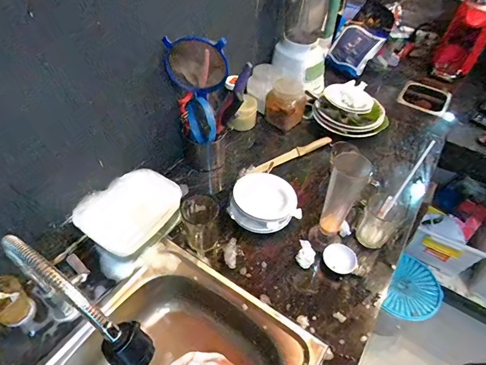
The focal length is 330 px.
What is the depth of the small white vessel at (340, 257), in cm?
70.6
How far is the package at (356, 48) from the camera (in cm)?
119.8
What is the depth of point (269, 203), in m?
0.745
